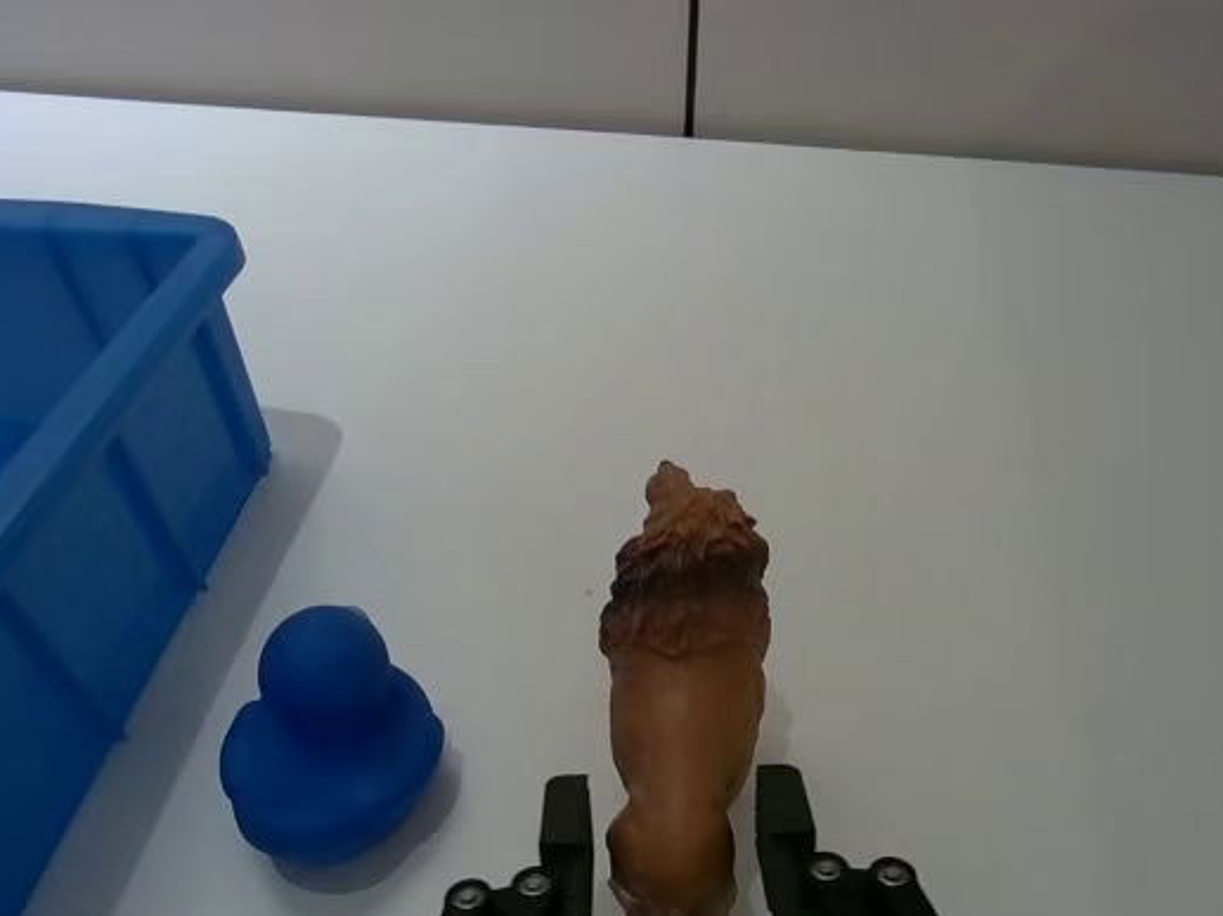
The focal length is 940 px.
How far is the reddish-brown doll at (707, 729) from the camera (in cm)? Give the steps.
Real size ≈ 2.7 cm
Opposite edges: (611, 729), (760, 729)
Size in pixels = 760 − 611 = 149 px
Distance = focal length × real size ÷ size in pixels = 940 × 2.7 ÷ 149 = 17.0 cm
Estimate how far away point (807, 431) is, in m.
0.300
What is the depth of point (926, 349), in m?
0.330
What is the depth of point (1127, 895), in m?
0.197
